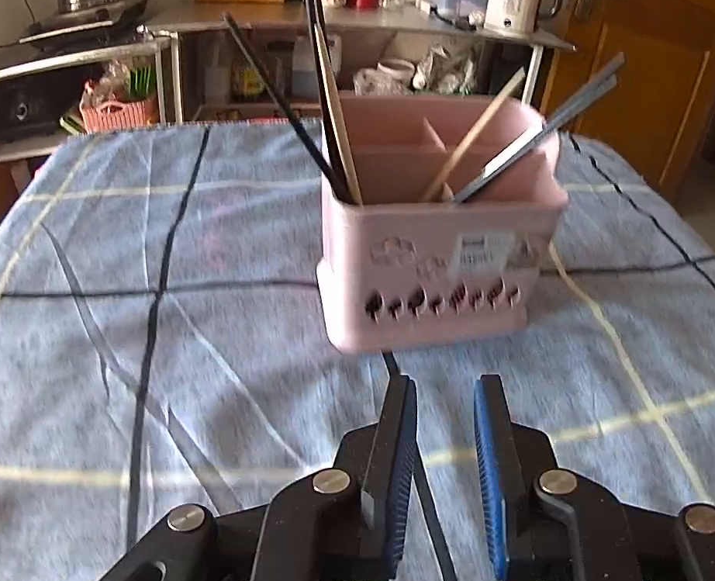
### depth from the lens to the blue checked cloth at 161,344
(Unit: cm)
Approximately 30.8 centimeters

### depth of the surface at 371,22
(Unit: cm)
Approximately 113.3 centimeters

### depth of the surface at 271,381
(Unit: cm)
Approximately 29.1 centimeters

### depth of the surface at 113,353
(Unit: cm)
Approximately 29.9 centimeters

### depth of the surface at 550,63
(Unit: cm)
Approximately 130.5 centimeters

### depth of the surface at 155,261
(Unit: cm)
Approximately 37.0 centimeters

